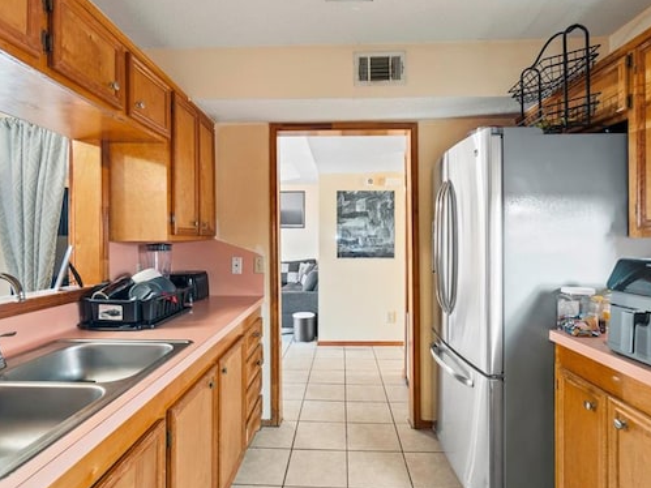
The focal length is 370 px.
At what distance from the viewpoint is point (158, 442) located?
1.14m

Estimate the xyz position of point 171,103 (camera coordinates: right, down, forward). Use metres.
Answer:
(-0.81, -0.74, 1.95)

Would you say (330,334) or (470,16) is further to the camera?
(330,334)

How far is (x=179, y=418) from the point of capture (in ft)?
4.16

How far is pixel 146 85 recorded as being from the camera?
1.71 metres

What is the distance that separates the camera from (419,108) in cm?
231

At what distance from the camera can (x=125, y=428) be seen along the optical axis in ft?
3.22

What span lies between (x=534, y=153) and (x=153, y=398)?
1.74 m

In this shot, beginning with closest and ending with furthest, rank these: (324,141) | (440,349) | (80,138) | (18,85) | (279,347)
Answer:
(18,85) → (80,138) → (440,349) → (279,347) → (324,141)

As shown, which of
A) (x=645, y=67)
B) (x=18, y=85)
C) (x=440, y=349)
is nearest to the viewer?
(x=18, y=85)

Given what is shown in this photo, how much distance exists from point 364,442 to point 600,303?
5.29 feet

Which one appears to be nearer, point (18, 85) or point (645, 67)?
point (18, 85)

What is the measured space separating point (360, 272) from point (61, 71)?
375 cm

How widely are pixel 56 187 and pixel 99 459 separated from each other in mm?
1374

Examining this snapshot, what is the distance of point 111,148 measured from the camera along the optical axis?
1.90m

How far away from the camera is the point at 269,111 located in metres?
2.38

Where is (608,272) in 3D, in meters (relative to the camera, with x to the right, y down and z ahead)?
(1.24, 0.12, 1.59)

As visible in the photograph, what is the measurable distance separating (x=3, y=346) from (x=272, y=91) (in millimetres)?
1733

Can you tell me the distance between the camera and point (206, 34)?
2.06 m

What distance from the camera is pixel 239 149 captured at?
8.58 ft

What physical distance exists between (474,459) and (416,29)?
7.26 feet

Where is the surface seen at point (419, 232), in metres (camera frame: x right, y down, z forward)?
(0.65, -0.08, 2.53)

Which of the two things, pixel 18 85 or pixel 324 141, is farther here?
pixel 324 141
